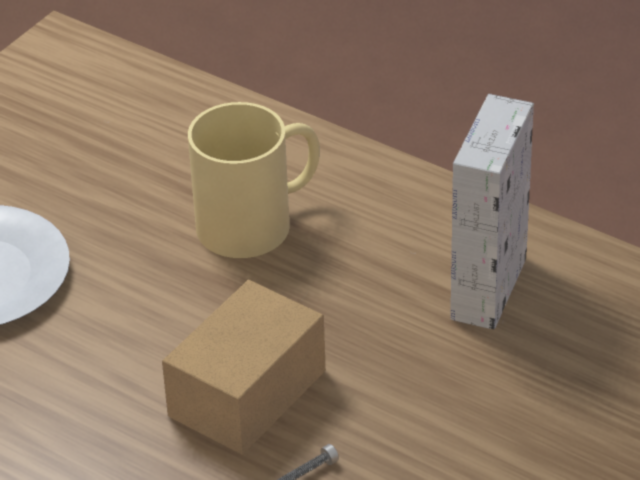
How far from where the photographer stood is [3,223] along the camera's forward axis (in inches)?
75.67

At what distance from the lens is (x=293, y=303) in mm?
1758

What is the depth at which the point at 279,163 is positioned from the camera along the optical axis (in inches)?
72.95

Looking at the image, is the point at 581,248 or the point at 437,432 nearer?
the point at 437,432

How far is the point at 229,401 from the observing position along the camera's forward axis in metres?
1.690

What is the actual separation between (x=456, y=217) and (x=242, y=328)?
0.193 m

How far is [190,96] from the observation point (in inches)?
81.41

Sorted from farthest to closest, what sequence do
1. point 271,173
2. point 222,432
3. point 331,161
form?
point 331,161
point 271,173
point 222,432

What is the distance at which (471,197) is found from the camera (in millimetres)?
1734

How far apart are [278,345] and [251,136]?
254 mm

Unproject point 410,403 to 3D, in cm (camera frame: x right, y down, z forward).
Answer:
(7.3, 13.1, 176.0)

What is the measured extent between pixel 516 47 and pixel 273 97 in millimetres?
382

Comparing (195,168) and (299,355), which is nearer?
(299,355)

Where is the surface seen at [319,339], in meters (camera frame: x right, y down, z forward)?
(0.000, 0.080, 1.758)

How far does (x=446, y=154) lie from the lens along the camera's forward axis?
3126 mm

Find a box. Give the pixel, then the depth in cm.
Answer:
[490, 210], 173.6 cm

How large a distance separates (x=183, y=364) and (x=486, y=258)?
26.2cm

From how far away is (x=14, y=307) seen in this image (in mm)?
1840
